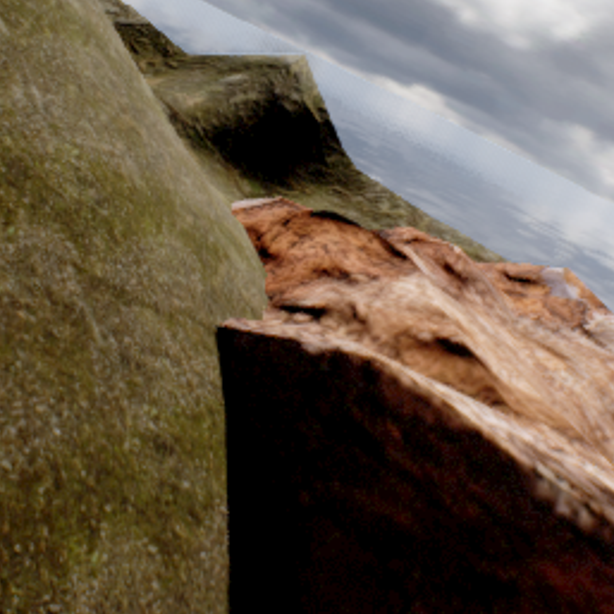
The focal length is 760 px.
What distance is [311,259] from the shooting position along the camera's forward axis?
16.4 meters

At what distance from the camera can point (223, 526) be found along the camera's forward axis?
1094 centimetres

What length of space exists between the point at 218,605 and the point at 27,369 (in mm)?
3870

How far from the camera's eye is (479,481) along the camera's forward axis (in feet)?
38.5

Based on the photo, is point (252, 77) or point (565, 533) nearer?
point (565, 533)

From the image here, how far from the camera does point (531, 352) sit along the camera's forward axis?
61.7 ft

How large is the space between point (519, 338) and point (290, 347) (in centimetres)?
872

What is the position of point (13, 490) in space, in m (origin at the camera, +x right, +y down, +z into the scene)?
(-3.01, 1.76, 8.31)

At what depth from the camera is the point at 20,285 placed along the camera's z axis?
9003 millimetres

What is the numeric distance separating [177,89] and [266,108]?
379cm

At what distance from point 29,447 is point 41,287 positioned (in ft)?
6.04

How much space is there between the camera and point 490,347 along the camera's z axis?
1603cm

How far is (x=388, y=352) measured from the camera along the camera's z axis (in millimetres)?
13507

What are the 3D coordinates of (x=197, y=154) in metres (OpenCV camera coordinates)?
(-4.06, -5.68, 27.32)

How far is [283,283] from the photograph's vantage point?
15.5m

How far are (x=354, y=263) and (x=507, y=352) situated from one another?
3693 millimetres

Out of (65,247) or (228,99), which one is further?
(228,99)

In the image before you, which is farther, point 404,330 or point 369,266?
point 369,266

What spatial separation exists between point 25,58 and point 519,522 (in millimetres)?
9546

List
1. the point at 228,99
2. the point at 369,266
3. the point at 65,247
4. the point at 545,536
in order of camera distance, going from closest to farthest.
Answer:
1. the point at 65,247
2. the point at 545,536
3. the point at 369,266
4. the point at 228,99

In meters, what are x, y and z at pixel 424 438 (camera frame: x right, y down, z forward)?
(1.64, 1.71, 11.73)

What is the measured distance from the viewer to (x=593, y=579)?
1174cm

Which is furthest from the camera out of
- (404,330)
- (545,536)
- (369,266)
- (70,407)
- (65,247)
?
(369,266)
